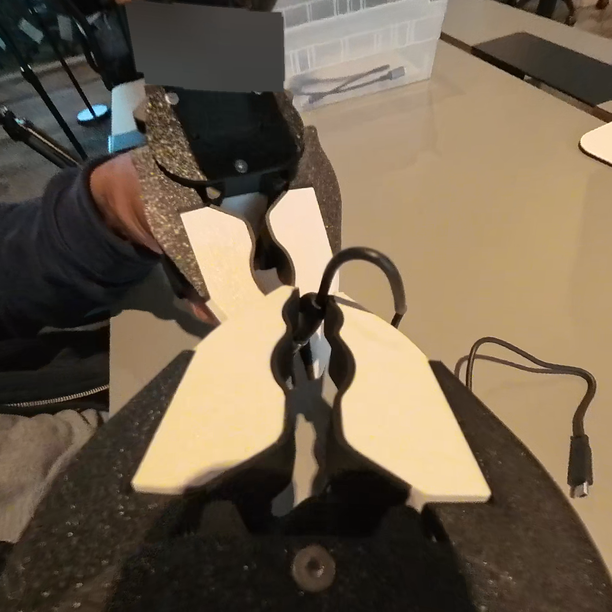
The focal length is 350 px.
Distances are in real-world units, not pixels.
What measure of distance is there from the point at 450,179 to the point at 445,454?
38.5 cm

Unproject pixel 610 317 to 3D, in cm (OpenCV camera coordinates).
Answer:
(22.7, 1.0, 26.2)

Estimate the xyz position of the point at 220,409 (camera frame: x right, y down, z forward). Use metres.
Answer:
(-0.019, 0.023, 0.078)

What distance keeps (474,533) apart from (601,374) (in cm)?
24.9

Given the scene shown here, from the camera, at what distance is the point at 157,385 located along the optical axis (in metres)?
0.08

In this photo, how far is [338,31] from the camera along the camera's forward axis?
46.6 centimetres

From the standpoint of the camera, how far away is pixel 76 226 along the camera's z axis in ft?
0.85

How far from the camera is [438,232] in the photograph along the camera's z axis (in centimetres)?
34.2

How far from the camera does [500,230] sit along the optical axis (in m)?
0.33

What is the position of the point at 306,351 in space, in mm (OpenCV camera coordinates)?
(0, 22, 165)

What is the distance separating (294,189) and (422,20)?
468 mm

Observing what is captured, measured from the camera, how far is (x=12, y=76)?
347.3 cm

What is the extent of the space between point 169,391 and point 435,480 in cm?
6.0

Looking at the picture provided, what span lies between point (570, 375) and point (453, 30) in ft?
2.25

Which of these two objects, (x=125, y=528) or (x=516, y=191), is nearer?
(x=125, y=528)

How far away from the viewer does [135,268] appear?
0.963ft

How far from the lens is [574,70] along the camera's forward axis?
19.75 inches

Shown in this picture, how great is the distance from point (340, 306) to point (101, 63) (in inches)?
90.18

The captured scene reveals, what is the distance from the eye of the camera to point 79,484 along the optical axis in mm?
63
